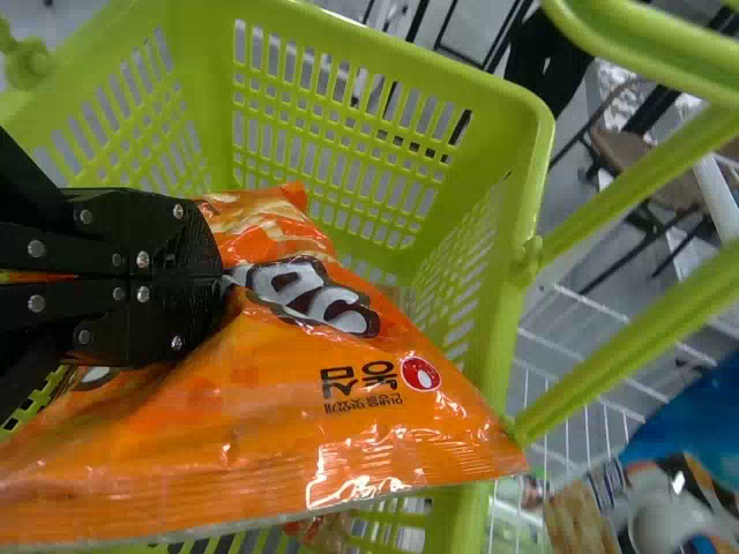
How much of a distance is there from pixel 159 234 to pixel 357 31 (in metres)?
0.214

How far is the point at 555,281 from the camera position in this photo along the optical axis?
41.8 cm

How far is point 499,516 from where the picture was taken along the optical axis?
58.5cm

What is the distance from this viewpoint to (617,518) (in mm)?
333

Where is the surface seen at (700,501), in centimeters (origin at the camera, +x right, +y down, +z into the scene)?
(21.8, 15.3, 30.2)

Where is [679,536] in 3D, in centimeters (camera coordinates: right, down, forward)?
(20.2, 17.4, 29.8)

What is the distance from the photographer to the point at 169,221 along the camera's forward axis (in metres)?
0.151

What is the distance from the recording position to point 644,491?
32.7cm

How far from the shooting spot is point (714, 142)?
12.8cm

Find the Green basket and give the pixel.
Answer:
[529,196]

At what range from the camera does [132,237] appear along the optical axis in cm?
13.5

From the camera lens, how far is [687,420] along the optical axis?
13.42 inches
